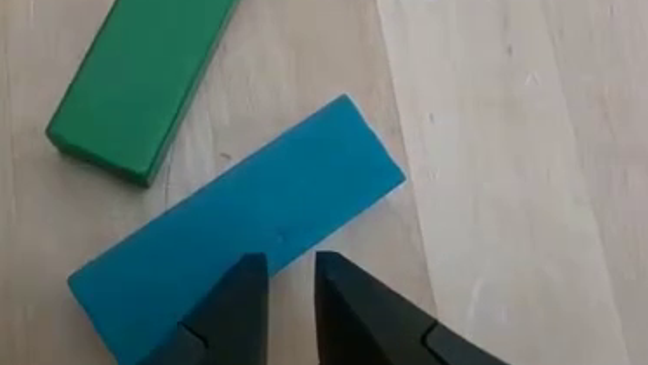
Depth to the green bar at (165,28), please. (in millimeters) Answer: Approximately 120 mm.
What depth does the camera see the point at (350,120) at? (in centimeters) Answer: Approximately 12.7 cm.
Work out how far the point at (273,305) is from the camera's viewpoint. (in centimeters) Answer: Approximately 12.9 cm.
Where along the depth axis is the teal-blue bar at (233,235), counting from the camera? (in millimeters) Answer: Approximately 116 mm.
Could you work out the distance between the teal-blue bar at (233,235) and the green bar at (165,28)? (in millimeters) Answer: Approximately 48 mm.
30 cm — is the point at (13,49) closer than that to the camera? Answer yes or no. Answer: Yes.
